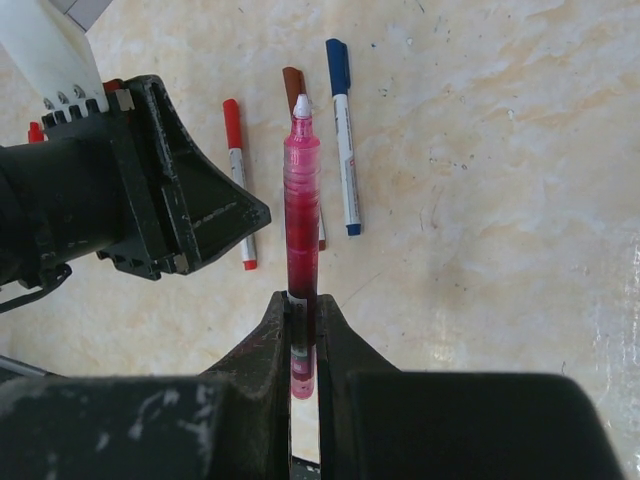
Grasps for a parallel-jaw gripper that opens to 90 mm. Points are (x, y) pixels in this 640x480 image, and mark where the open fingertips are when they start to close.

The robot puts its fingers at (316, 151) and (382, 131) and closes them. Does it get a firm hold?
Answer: Yes

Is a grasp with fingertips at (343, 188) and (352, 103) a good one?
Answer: No

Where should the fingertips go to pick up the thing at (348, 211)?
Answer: [[327, 143], [368, 132]]

